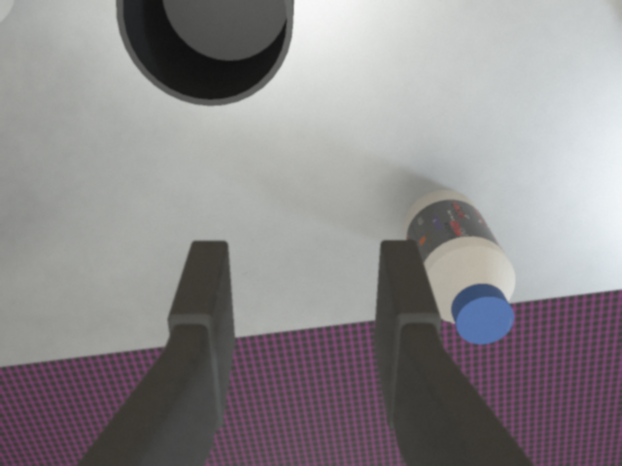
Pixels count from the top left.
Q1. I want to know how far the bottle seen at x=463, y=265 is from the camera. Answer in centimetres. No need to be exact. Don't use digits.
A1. thirty-three centimetres

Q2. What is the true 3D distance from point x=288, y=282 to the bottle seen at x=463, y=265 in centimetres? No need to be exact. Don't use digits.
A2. fourteen centimetres

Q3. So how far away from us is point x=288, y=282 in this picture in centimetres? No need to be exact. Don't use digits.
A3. forty-four centimetres

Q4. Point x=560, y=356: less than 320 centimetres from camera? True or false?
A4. true

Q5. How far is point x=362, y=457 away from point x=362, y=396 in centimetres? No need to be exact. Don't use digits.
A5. twenty-three centimetres

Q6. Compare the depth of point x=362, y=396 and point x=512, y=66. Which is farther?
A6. point x=362, y=396

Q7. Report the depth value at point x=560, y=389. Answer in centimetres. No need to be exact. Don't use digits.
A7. one hundred sixty-four centimetres

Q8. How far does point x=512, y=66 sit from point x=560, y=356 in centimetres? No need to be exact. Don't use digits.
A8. one hundred thirty-nine centimetres

